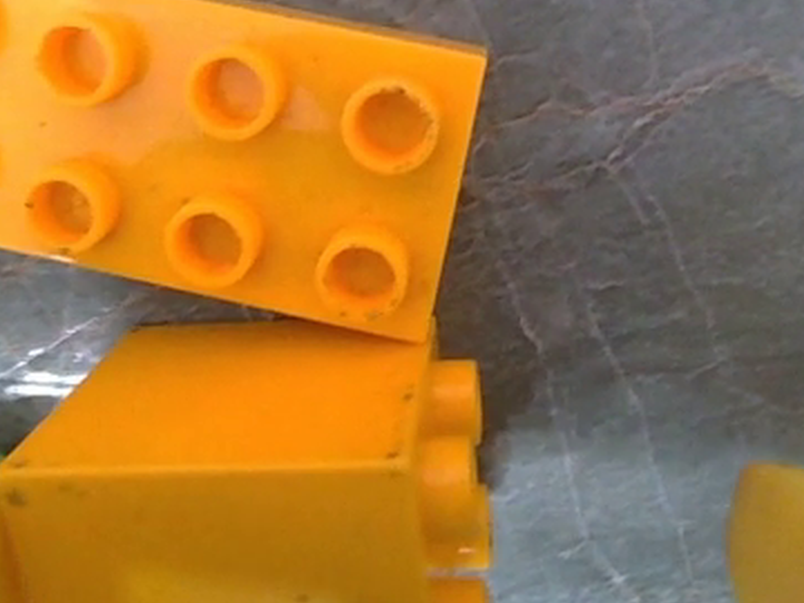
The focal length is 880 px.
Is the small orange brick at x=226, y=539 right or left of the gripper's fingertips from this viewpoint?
Left.
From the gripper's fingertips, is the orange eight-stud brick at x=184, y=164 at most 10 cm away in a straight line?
Yes.
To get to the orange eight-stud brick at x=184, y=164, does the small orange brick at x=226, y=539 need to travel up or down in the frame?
Up.
